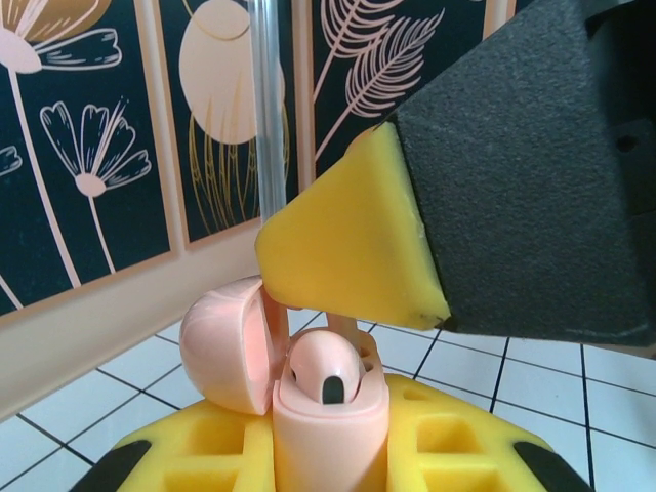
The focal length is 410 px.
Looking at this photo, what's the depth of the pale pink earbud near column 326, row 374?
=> 0.067 m
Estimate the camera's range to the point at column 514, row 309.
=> 0.062 m
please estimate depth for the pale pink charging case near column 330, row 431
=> 0.062 m
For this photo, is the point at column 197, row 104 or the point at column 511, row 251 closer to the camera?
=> the point at column 511, row 251
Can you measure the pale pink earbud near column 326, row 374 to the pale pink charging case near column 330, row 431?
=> 0.009 m
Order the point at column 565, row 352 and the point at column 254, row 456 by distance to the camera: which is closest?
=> the point at column 254, row 456
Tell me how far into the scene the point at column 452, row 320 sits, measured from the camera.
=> 0.063 m
